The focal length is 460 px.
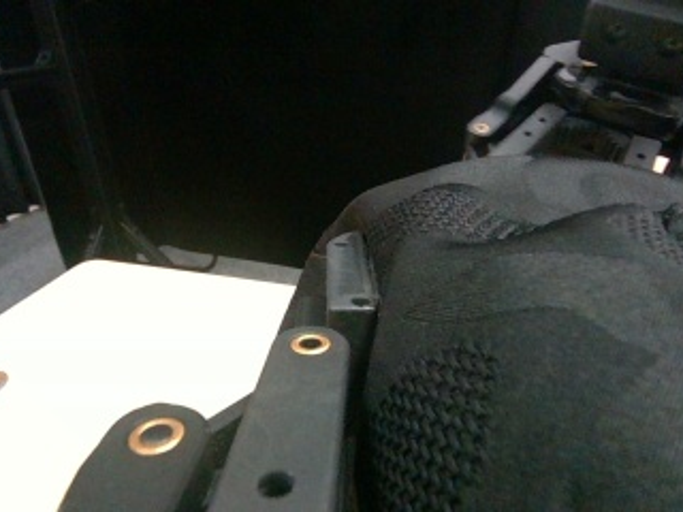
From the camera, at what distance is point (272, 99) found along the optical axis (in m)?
0.970

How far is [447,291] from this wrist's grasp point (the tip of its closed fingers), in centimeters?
4.0

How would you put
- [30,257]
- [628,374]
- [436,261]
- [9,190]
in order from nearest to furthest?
[628,374]
[436,261]
[30,257]
[9,190]

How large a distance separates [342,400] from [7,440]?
0.439m

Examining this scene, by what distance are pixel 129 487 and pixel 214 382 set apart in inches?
16.06

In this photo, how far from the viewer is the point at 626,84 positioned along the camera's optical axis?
0.195 metres

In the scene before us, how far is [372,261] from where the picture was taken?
0.096m

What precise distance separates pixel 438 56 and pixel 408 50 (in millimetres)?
55

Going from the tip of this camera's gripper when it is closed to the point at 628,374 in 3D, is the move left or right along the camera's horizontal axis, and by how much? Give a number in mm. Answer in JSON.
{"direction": "right", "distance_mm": 27}

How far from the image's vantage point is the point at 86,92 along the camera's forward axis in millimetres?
1036

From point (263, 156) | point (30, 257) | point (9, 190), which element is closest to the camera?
point (263, 156)

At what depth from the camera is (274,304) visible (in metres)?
0.557

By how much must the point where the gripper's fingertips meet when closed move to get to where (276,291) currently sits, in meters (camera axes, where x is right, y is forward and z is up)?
(-0.088, 0.470, -0.037)

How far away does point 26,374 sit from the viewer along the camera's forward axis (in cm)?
44.5

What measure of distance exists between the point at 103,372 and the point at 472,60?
0.734 metres

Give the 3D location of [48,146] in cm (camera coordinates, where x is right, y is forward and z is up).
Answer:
(-84.3, 129.7, 31.6)

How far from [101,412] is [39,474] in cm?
6.6

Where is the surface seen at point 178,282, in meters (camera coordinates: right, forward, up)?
(-0.214, 0.601, -0.035)

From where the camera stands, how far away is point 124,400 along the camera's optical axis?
1.369 feet

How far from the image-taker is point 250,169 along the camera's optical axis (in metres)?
1.067

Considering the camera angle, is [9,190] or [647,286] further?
[9,190]

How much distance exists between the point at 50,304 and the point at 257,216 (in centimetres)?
60.4

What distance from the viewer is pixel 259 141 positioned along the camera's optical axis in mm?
1027

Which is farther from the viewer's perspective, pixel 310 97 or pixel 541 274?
pixel 310 97

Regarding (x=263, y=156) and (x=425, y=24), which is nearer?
(x=425, y=24)

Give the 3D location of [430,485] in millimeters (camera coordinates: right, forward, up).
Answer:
(12, 61, -30)

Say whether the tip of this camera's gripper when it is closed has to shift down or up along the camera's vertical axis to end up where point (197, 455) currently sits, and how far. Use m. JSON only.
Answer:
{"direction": "down", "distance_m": 0.018}
